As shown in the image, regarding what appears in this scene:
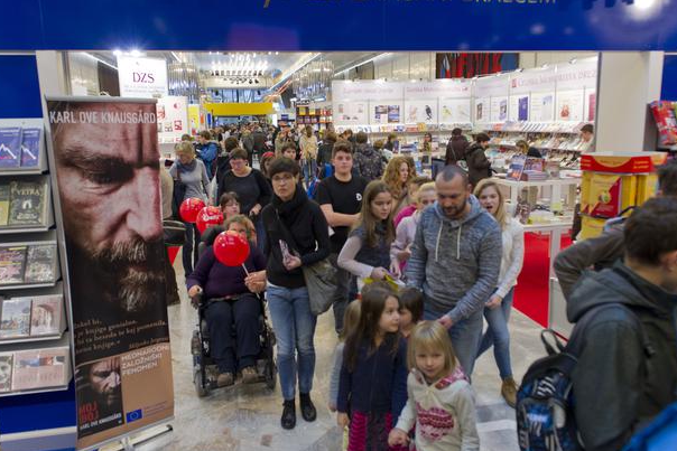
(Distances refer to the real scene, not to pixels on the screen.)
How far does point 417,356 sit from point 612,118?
3415mm

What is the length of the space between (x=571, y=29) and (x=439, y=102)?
10.2 metres

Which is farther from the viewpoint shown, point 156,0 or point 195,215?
point 195,215

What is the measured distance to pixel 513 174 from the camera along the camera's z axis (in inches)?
276

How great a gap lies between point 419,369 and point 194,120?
54.2 feet

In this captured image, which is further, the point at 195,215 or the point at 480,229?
the point at 195,215

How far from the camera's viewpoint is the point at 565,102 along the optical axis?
10.7 metres

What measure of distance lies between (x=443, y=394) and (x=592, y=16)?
11.0 ft

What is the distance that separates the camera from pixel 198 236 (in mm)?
6954

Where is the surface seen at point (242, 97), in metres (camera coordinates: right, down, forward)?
(-8.00, -10.68, 49.17)

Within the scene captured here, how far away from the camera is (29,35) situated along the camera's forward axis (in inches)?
138

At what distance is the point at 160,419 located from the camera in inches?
143

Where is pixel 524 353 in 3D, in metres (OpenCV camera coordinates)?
(1.54, 1.06, 4.82)

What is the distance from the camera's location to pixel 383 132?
14.1 metres

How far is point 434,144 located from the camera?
14.0m

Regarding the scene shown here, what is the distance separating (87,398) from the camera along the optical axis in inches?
132

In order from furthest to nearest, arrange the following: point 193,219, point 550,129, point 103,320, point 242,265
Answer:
1. point 550,129
2. point 193,219
3. point 242,265
4. point 103,320

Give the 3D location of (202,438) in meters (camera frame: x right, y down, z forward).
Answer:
(-0.86, 1.34, 3.67)

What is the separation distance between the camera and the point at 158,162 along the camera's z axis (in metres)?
3.34

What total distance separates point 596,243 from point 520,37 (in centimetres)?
245

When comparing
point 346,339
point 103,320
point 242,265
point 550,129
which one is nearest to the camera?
point 346,339

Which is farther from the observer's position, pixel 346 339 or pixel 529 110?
pixel 529 110

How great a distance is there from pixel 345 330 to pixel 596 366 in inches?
59.7
